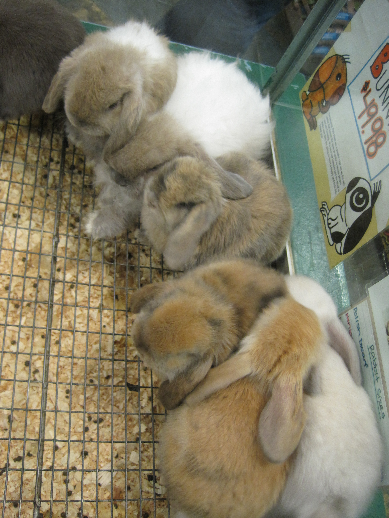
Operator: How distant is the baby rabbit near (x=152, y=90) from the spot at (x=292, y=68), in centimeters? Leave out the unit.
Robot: 15.0
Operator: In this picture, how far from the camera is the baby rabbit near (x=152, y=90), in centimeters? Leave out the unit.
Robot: 54.3
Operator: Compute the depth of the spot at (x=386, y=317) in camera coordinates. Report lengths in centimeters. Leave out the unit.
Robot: 41.2
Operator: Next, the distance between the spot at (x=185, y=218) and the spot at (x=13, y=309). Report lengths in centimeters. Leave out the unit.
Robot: 17.9
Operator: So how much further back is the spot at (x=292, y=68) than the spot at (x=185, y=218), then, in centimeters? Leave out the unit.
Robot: 7.9
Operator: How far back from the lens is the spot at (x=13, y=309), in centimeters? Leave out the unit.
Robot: 50.9
